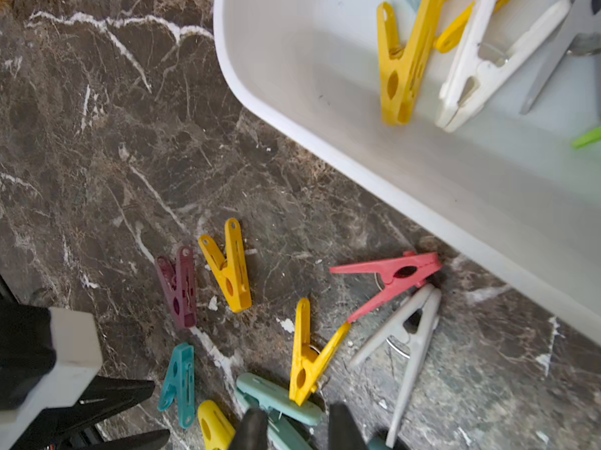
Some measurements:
If the photo is revealed on screen with an upward wipe, which of the red clothespin at 405,273 or the grey peg at 595,19 shows up first?
A. the grey peg
B. the red clothespin
B.
If this photo were mirrored left-to-right, would the red clothespin at 405,273 then appear to the right of the grey peg at 595,19?
A. no
B. yes
B.
Counting the grey peg at 595,19 and the red clothespin at 405,273, how many lie further left in the image than the red clothespin at 405,273: none or one?
A. one
B. none
B.
If the image is covered over from the top downward, is the red clothespin at 405,273 hidden before the grey peg at 595,19?
A. yes
B. no
B.
